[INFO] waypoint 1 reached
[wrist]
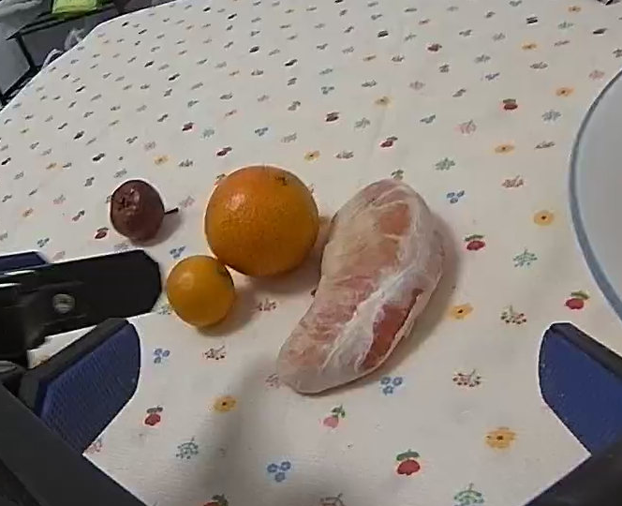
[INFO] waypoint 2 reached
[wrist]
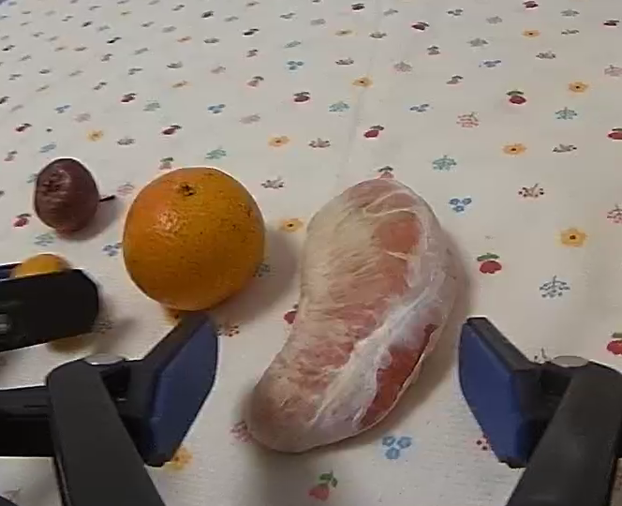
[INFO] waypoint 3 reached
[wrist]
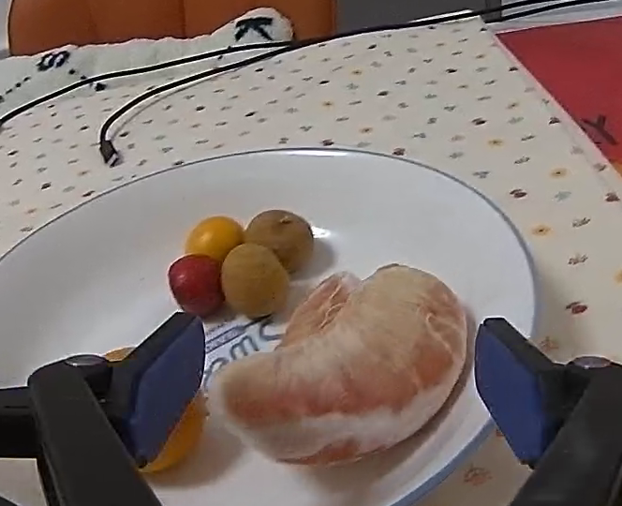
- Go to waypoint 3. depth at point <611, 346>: 226mm
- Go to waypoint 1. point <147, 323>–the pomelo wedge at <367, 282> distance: 95mm
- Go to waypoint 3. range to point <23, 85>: 825mm
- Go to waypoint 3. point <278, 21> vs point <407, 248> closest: point <407, 248>
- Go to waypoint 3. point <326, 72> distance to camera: 490mm
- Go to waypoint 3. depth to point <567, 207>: 298mm
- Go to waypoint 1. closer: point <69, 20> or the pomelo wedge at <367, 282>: the pomelo wedge at <367, 282>
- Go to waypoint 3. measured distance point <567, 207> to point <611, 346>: 91mm
